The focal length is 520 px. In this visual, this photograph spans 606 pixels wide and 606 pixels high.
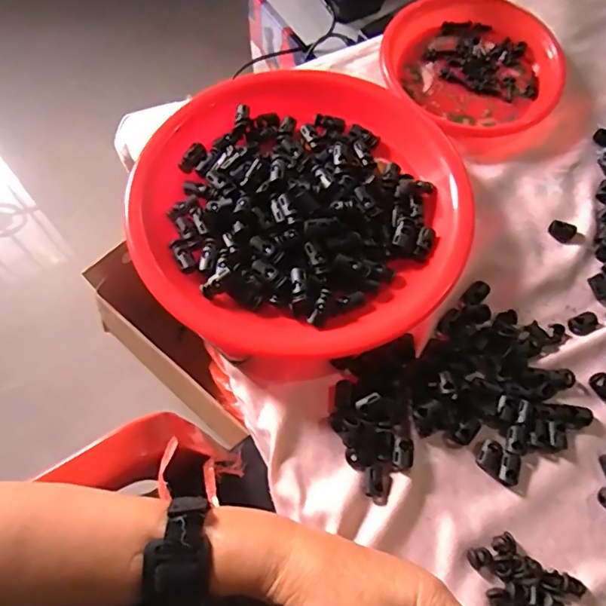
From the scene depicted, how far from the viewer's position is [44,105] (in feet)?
6.005

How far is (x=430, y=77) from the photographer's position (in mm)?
483

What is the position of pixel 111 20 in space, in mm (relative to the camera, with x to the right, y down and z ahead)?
(-586, -862, 1586)

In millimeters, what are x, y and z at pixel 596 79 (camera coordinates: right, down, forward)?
(275, -209, 486)

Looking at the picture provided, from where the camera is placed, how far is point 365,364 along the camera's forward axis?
14.99 inches

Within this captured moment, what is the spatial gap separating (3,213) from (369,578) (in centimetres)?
230.5

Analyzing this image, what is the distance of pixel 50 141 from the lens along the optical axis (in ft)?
6.416

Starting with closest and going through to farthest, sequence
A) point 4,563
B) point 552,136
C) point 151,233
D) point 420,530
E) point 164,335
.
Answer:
point 4,563, point 420,530, point 151,233, point 552,136, point 164,335

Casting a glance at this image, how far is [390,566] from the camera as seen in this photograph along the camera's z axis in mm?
285

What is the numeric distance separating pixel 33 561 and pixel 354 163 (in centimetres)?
34.1

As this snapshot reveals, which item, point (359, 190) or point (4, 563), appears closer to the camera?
point (4, 563)

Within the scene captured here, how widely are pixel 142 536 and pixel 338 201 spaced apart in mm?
256

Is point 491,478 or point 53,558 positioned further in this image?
point 491,478

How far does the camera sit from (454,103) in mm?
472

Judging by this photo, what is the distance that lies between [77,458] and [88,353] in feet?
1.915

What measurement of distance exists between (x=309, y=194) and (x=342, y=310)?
8.9 cm

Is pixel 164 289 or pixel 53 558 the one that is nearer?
pixel 53 558

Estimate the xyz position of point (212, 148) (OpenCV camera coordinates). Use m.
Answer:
(-0.076, -0.129, 0.433)

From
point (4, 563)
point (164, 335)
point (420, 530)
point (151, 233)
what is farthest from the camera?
point (164, 335)

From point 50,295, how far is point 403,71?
2.262ft

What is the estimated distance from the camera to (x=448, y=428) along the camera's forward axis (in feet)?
1.199

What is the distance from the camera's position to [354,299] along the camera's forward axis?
1.242ft

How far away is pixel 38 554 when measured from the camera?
0.906ft
